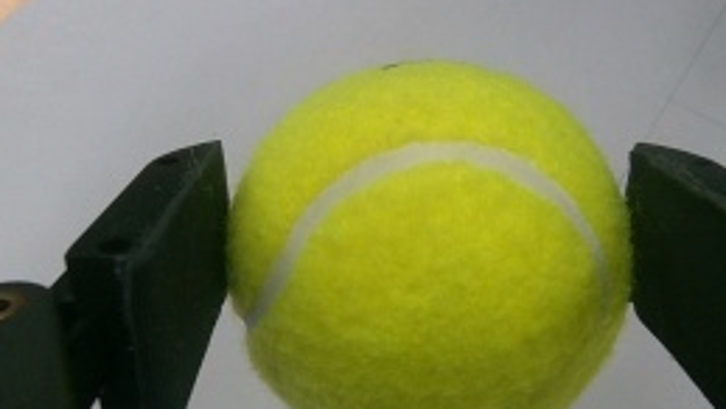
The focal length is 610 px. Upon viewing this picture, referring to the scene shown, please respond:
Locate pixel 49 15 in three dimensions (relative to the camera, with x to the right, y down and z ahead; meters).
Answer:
(-0.160, -0.096, 0.321)

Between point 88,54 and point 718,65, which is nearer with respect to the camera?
point 718,65

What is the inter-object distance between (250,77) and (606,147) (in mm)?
166

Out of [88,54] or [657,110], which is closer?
[657,110]

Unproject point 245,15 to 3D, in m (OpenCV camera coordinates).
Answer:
(-0.058, -0.094, 0.312)

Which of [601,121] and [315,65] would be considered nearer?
[601,121]

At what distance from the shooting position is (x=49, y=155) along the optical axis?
281 mm

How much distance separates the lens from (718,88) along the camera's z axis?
0.906 ft

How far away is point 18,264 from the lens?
0.843ft

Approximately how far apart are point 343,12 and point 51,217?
166 mm

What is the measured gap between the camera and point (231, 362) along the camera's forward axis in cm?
23.2

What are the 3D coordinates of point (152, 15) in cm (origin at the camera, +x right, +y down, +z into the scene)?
(-10.6, -9.5, 31.6)

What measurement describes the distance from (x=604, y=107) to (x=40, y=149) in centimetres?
25.7

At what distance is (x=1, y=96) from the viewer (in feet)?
0.983

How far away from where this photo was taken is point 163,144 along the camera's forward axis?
0.917 ft

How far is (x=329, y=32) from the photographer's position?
30.4 centimetres

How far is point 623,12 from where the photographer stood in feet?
0.981

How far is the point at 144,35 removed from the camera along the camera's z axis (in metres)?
0.311

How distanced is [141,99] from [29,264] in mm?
89

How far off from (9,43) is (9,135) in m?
0.057

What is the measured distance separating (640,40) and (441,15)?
0.096 m
